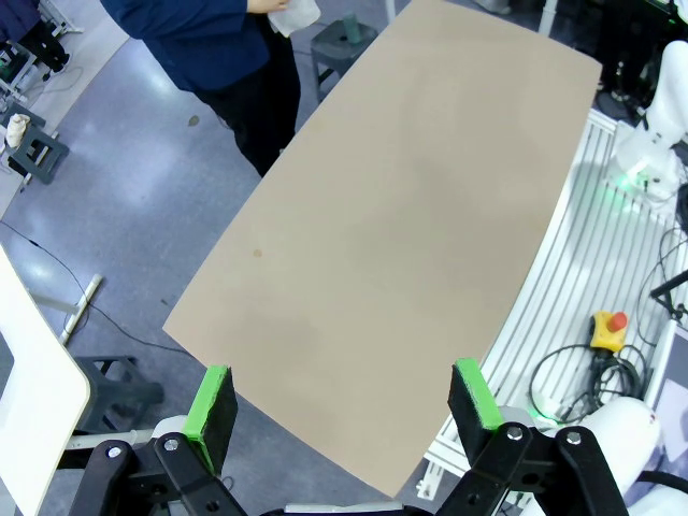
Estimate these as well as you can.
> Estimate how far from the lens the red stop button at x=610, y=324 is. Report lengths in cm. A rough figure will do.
70
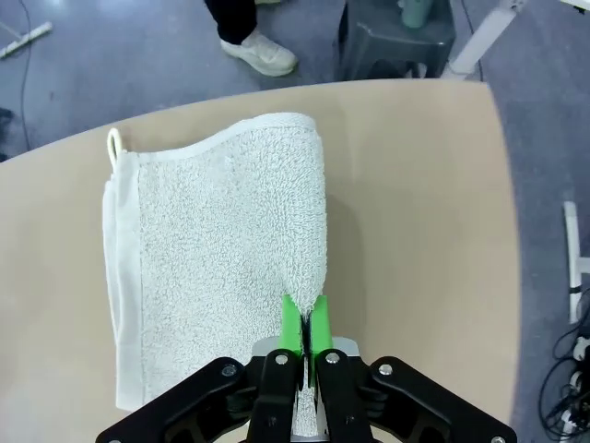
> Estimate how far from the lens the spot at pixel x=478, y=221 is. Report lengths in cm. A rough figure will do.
21
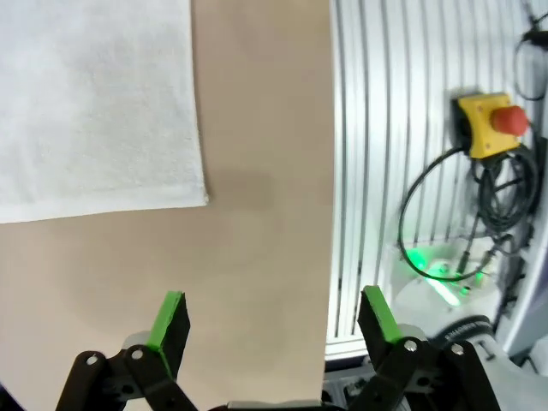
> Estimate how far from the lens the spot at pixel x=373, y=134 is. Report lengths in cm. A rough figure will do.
38
